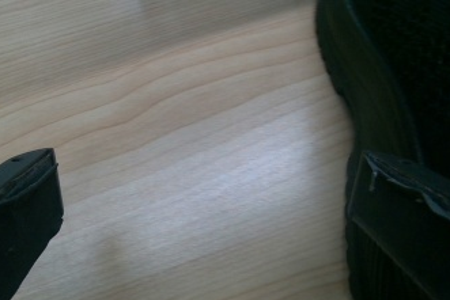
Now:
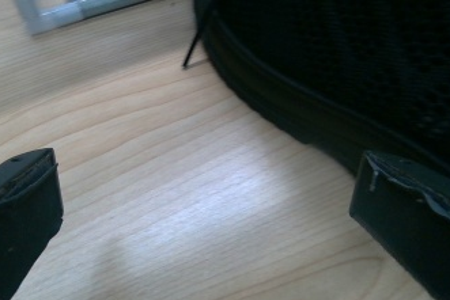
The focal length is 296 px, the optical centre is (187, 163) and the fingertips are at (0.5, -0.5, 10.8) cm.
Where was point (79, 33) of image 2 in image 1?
out of view
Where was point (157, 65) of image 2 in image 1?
[274, 24]
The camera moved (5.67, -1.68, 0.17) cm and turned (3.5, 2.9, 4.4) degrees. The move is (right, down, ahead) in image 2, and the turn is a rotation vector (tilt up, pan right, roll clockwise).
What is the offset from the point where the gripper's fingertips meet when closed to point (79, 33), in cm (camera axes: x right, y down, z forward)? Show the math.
Match in image 1: out of view, so can't triangulate
Depth by eye ≈ 19.0 cm
Right of the camera = (x − centre x) × depth ÷ focal length = (79 − 187) × 19.0 ÷ 296 = -6.9 cm
Down from the camera = (y − centre y) × depth ÷ focal length = (33 − 163) × 19.0 ÷ 296 = -8.3 cm
Offset = (right, down, depth) − fingertips = (-6.9, -8.3, 19.0) − (0.5, -0.5, 10.8) = (-7.4, -7.8, 8.2) cm
Would closing now pinch that exact spot? no
